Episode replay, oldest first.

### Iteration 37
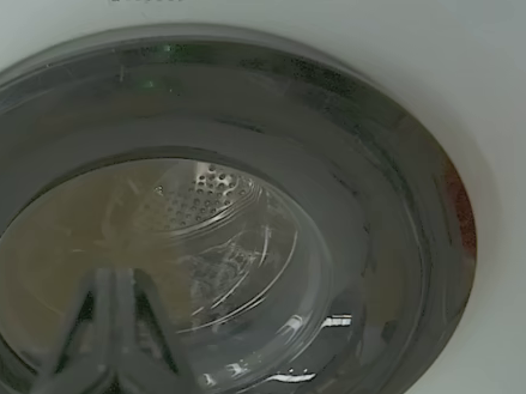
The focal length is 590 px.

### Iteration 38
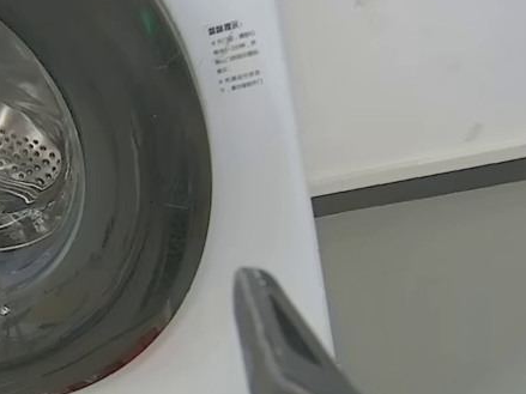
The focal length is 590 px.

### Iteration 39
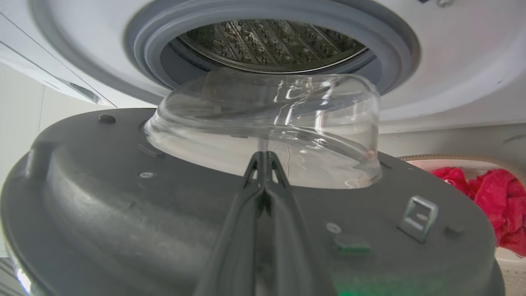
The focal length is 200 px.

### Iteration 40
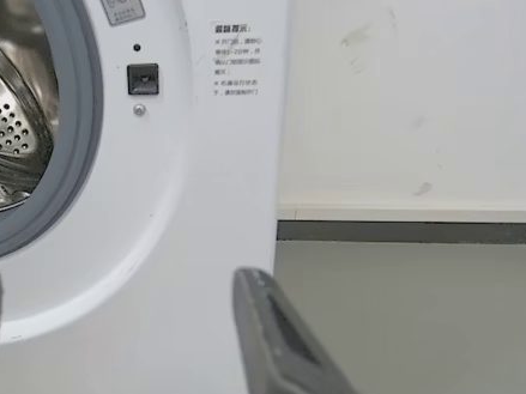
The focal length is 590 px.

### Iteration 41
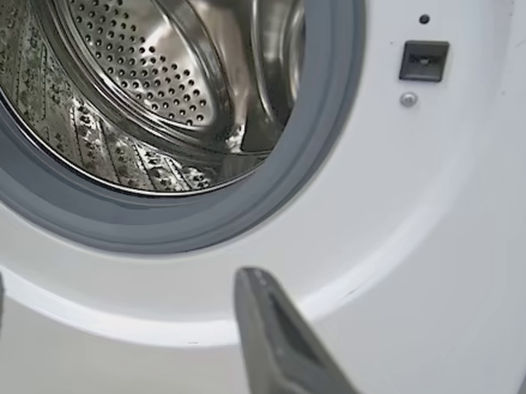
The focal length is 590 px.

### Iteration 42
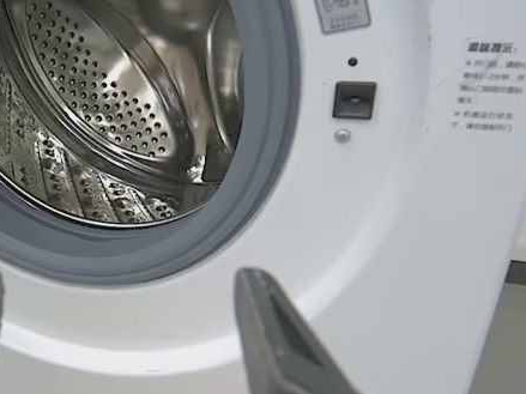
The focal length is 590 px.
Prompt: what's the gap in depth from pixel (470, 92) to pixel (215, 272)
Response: It's 0.101 m farther away.

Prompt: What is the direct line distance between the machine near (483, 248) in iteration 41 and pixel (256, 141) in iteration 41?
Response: Estimated: 0.473 m.

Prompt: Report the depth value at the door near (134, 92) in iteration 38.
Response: Looks like 0.392 m.

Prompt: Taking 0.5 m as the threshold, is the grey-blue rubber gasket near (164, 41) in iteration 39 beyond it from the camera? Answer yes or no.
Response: no

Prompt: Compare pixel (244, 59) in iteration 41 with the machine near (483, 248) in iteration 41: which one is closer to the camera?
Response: the machine near (483, 248) in iteration 41

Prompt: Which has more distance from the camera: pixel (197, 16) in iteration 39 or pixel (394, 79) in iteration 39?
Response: That would be pixel (394, 79) in iteration 39.

